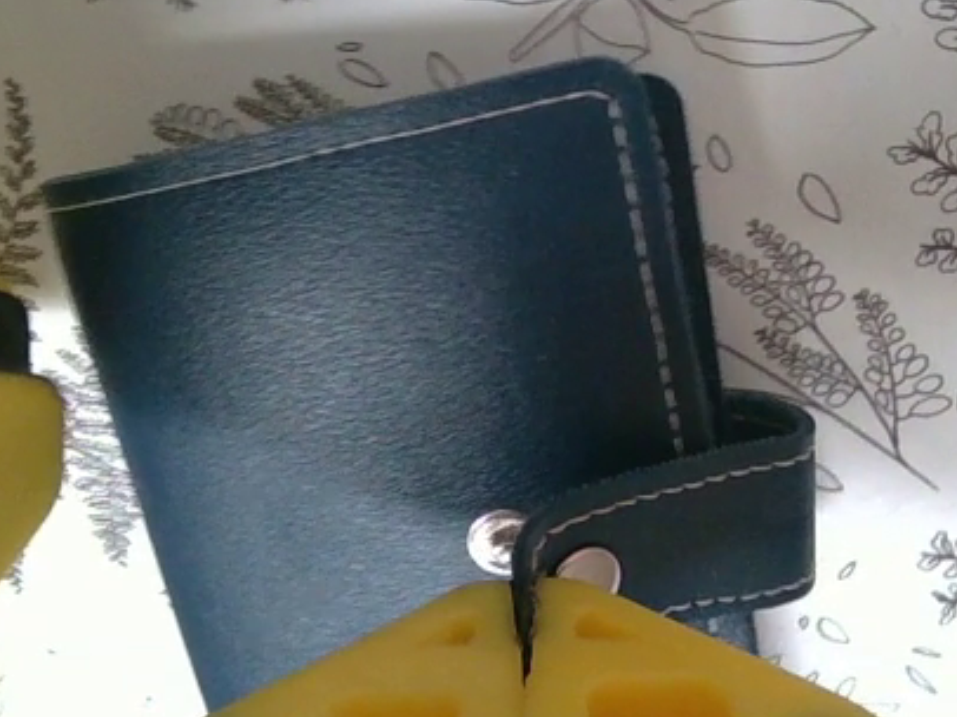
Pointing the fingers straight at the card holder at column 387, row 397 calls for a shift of 15 mm to the left and 17 mm up.
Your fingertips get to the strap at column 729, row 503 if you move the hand 22 mm to the right, 8 mm up and 10 mm forward.
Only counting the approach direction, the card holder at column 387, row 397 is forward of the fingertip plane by 17 mm.
